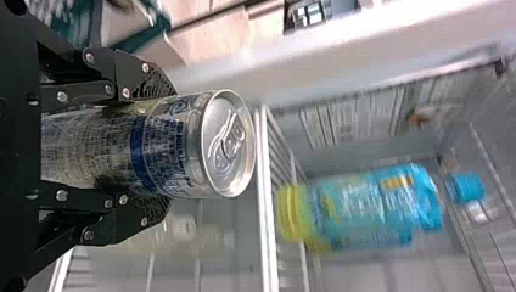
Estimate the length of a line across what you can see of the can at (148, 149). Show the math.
Physical span ~ 4.8 cm
Edge pixels: (148, 100), (148, 194)
Apparent span = 194 - 100 = 94 px
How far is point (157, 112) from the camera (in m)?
0.126
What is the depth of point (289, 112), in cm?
37.7
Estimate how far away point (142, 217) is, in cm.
14.2
